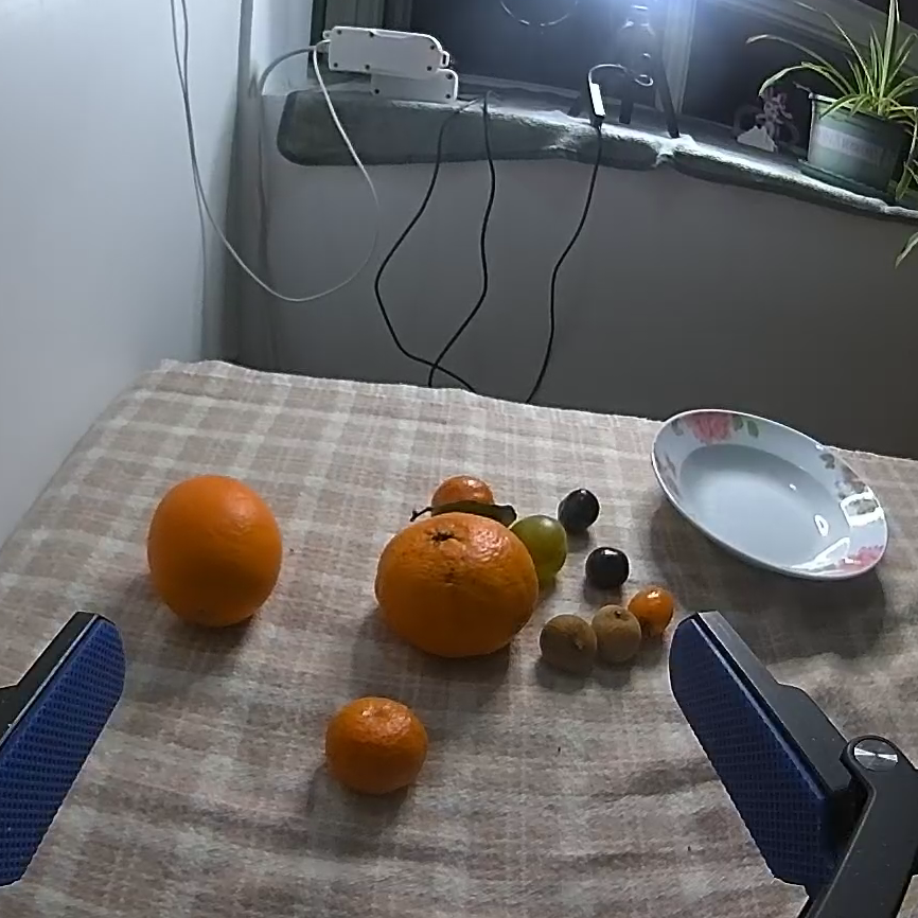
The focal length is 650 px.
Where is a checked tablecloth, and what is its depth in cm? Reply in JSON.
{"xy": [517, 912], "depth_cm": 19.0}
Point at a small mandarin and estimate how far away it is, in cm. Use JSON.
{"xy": [375, 744], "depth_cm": 22.4}
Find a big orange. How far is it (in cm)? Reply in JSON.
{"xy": [213, 550], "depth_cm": 27.8}
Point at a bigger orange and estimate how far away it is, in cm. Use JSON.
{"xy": [457, 588], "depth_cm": 27.6}
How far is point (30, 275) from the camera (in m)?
0.350
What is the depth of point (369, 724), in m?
0.231
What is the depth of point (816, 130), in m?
0.695
